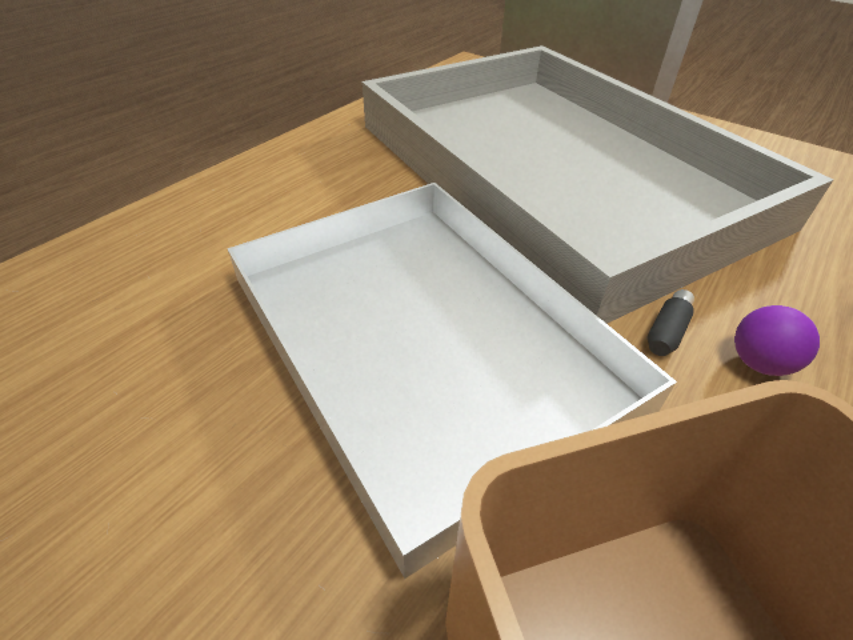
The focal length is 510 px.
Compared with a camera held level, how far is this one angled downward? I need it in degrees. 45
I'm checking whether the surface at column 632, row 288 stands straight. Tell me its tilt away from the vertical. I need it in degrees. 0
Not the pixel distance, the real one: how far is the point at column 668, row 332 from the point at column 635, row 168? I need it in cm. 20
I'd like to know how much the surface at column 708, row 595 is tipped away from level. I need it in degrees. 0
